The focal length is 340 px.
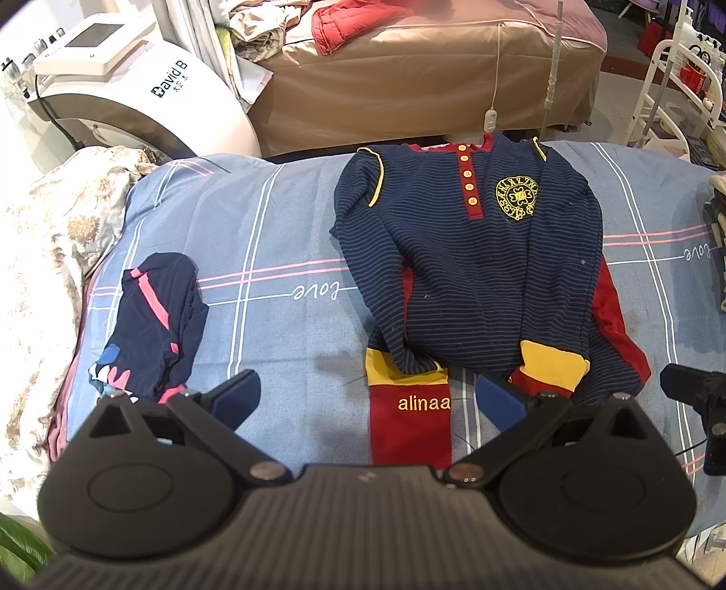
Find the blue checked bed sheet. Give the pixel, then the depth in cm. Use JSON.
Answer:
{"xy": [272, 236], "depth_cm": 50.7}

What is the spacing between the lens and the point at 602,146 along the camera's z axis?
0.468 metres

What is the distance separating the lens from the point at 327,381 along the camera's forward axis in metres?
0.406

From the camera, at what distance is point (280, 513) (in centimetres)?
4.8

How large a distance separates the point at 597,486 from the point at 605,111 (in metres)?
2.102

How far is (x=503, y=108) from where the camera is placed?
3.346 ft

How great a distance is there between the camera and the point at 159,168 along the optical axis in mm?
606

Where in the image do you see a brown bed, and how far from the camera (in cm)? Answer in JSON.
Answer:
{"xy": [431, 77], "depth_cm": 95.1}

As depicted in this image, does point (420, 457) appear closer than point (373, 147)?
Yes

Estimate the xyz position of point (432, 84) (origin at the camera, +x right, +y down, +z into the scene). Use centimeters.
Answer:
(22.2, -70.1, 97.4)

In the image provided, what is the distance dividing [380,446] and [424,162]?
408 millimetres

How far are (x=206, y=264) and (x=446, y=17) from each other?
1023mm

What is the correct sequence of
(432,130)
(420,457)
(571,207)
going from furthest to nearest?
(432,130) → (571,207) → (420,457)

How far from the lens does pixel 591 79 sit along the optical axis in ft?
2.830

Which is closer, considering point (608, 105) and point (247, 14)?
point (247, 14)

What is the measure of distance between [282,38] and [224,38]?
0.652 feet

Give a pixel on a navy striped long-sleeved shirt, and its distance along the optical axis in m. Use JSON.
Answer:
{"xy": [472, 272], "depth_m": 0.422}

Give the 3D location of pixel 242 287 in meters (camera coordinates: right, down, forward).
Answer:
(-0.183, -0.008, 0.481)

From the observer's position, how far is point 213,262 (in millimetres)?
511

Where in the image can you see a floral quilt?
[50,254]

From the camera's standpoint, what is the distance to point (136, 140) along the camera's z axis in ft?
2.231

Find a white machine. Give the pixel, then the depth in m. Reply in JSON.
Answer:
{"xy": [136, 82], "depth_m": 0.614}
